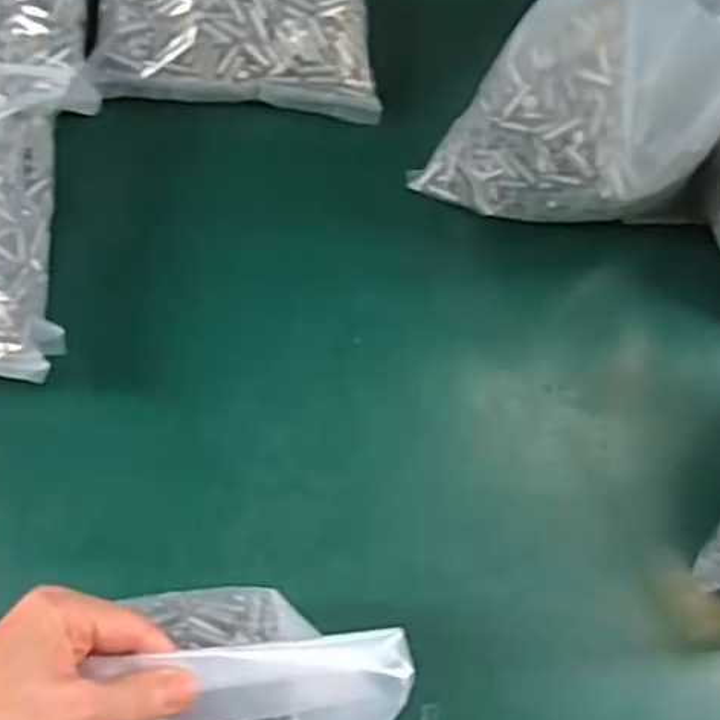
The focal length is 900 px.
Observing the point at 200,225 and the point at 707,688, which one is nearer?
the point at 707,688

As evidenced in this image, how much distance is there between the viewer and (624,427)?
1.743ft

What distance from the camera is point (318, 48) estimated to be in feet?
1.76

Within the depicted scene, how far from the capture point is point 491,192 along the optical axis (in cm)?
52.3

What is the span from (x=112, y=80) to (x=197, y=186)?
8.2 cm

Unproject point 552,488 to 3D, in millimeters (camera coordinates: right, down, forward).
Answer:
(108, 72, 517)

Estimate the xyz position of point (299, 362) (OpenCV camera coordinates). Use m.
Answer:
(-0.036, 0.001, 0.529)

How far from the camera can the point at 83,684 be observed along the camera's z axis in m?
0.32

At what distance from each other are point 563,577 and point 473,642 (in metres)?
0.06

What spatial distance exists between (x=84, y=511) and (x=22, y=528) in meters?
0.04

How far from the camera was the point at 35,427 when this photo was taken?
0.49 meters

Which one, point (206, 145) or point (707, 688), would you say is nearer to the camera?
point (707, 688)

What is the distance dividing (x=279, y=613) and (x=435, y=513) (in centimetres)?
13.9

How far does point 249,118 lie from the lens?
22.46 inches

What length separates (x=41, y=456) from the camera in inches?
19.41

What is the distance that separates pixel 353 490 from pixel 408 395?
63 mm

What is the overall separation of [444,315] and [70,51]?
0.27 metres

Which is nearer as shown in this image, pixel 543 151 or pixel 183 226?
pixel 543 151

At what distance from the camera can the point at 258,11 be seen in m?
0.53

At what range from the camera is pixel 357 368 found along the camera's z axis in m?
0.53

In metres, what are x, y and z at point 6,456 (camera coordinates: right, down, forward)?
(-0.199, 0.055, 0.492)
